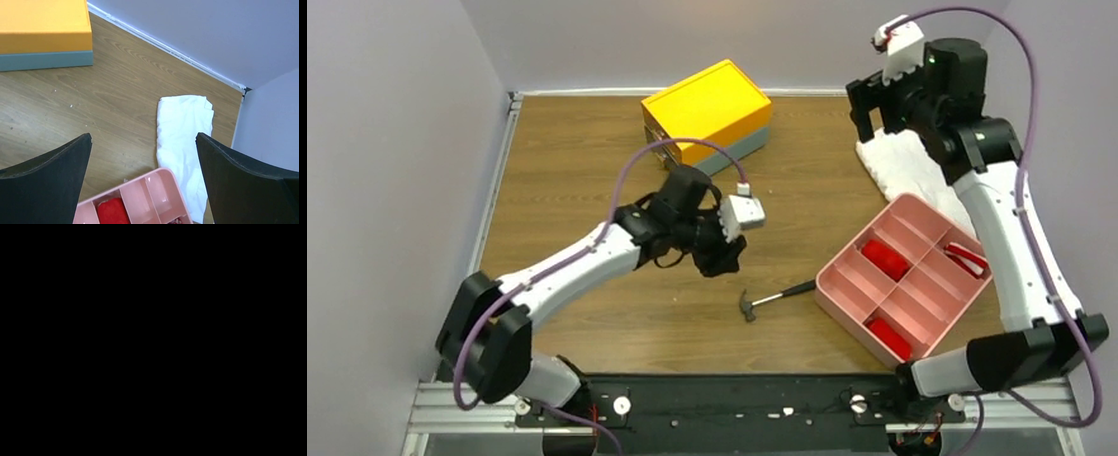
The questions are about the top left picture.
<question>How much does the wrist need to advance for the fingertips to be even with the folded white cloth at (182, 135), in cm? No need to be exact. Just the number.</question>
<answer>20</answer>
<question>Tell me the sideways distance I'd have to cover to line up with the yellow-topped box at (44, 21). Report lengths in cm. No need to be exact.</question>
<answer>21 left</answer>
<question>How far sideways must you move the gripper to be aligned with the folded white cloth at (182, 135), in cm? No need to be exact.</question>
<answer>9 right</answer>
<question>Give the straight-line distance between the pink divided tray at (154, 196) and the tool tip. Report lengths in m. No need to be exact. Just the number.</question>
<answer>0.37</answer>
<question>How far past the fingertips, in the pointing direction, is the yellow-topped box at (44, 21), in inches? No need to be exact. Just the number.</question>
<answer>12</answer>
